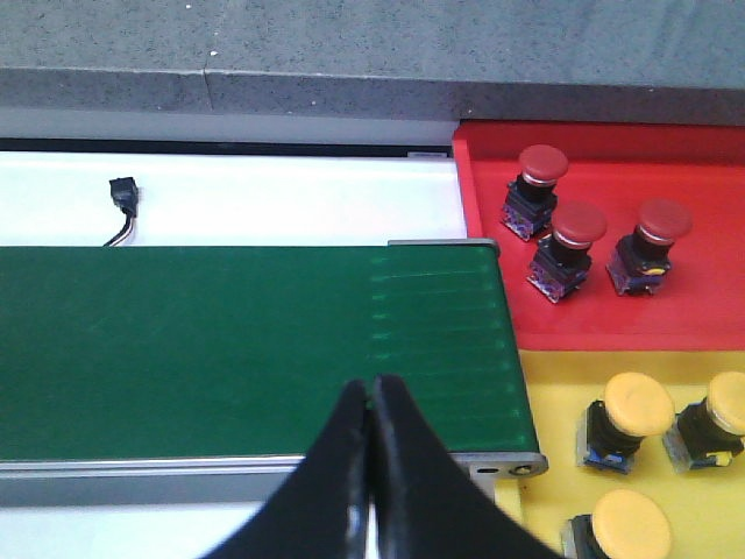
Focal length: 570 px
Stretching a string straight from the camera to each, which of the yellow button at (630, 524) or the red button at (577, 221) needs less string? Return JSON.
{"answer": "the yellow button"}
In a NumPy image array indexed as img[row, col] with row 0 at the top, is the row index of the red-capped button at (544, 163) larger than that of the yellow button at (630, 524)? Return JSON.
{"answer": "no"}
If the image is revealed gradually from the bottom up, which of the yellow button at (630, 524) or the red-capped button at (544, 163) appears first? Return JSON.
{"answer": "the yellow button"}
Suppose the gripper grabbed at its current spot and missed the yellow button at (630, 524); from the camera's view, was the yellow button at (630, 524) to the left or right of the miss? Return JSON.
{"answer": "right"}
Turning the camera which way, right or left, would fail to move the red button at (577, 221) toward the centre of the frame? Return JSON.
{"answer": "left"}
